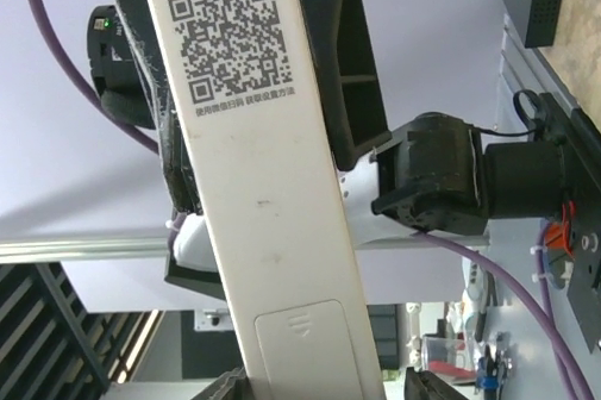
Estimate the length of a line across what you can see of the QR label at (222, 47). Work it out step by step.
Physical size ≈ 2.5 cm
Endpoints: (181, 57), (282, 33)
Size in pixels = √((282 - 181)² + (57 - 33)²) = 104 px
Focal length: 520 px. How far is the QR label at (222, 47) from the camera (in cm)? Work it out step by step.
Distance from the camera = focal length × physical size / size in pixels = 520 × 2.5 / 104 = 12.5 cm
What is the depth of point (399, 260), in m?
0.986
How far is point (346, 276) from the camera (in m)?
0.128
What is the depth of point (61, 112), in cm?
73.2
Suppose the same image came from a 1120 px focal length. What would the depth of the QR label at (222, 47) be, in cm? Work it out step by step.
Distance from the camera = focal length × physical size / size in pixels = 1120 × 2.5 / 104 = 26.9 cm
